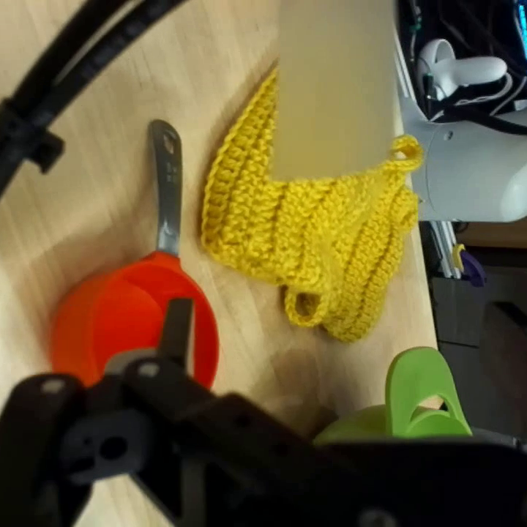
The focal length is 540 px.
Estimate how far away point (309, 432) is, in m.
0.39
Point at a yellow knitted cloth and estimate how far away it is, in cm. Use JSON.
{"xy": [308, 233], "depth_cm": 31.7}
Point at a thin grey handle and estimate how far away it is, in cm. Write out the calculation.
Position in the image: (165, 137)
Edge pixels: (164, 121), (172, 254)
Apparent span = √((172 − 164)² + (254 − 121)²) = 133 px
Real span ≈ 6.9 cm
Distance = focal length × real span / apparent span = 540 × 6.9 / 133 = 28.0 cm
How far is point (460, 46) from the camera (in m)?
0.92
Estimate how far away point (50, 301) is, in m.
0.24
